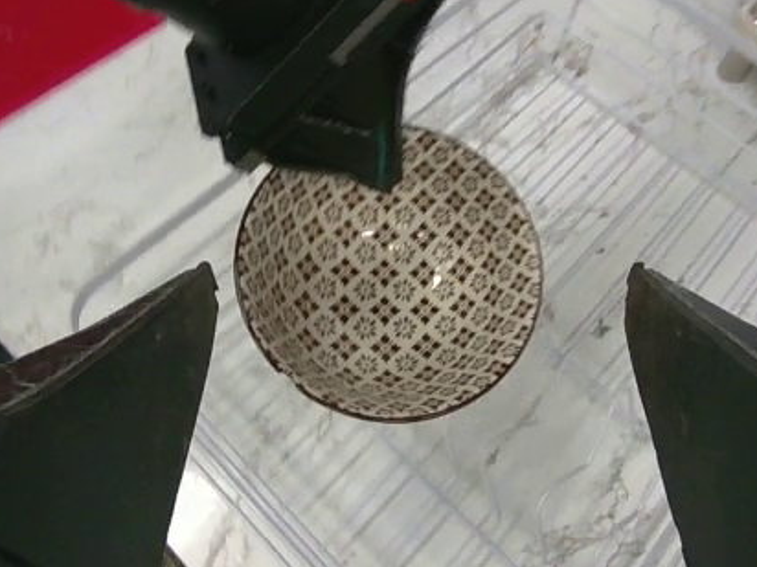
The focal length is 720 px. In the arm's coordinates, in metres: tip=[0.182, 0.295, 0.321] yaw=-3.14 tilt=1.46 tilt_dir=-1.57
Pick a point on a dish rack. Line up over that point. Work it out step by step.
Dish rack: pixel (515, 507)
Where the gripper would land: (398, 526)
Gap right in the image ≈ 0.067 m
Gap up in the image ≈ 0.010 m
Image right, in the arm's axes = (cos(yaw), sin(yaw)) = (cos(-3.14), sin(-3.14)) = (-1.000, -0.002)
Image up, in the arm's axes = (-sin(yaw), cos(yaw)) = (0.002, -1.000)
Move = gap right * image right + gap up * image up = 0.067 * (-1.000, -0.002) + 0.010 * (0.002, -1.000) = (-0.067, -0.010) m
New position = tip + move = (0.182, 0.295) + (-0.067, -0.010) = (0.115, 0.285) m
Distance to move = sqrt((-0.067)^2 + (-0.010)^2) = 0.068 m
Lined up before moving (within 0.02 m)? 0.068 >= 0.02, so no
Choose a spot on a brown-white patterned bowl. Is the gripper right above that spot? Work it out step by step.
Brown-white patterned bowl: pixel (397, 300)
Where the gripper would land: (398, 526)
Gap right in the image ≈ -0.004 m
Gap up in the image ≈ 0.068 m
Image right, in the arm's axes = (cos(yaw), sin(yaw)) = (cos(-3.14), sin(-3.14)) = (-1.000, -0.002)
Image up, in the arm's axes = (-sin(yaw), cos(yaw)) = (0.002, -1.000)
Move = gap right * image right + gap up * image up = -0.004 * (-1.000, -0.002) + 0.068 * (0.002, -1.000) = (0.004, -0.068) m
New position = tip + move = (0.182, 0.295) + (0.004, -0.068) = (0.186, 0.227) m
Distance to move = sqrt(0.004^2 + (-0.068)^2) = 0.068 m
Lined up (within 0.02 m)? 0.068 >= 0.02, so no
